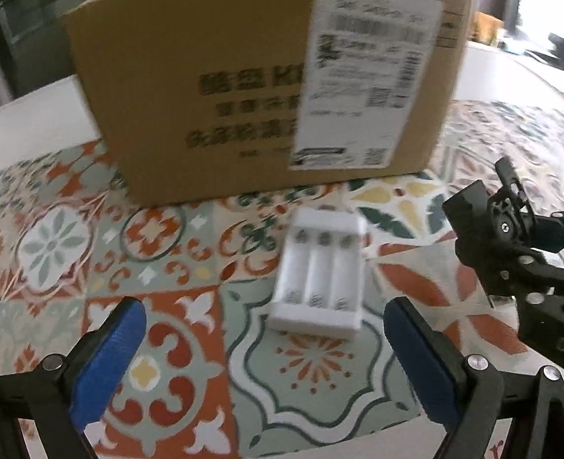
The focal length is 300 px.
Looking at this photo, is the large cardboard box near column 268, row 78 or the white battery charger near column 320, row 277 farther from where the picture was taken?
The white battery charger
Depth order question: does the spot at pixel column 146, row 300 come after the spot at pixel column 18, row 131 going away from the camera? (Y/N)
N
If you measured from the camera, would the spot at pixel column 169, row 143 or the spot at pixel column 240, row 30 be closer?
The spot at pixel column 240, row 30
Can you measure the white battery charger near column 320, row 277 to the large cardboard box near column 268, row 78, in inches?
Approx. 4.5 inches
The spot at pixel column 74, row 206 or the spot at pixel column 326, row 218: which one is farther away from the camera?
The spot at pixel column 74, row 206
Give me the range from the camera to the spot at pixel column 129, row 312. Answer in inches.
Approx. 3.7 inches
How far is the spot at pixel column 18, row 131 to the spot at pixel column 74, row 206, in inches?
Approx. 11.2 inches
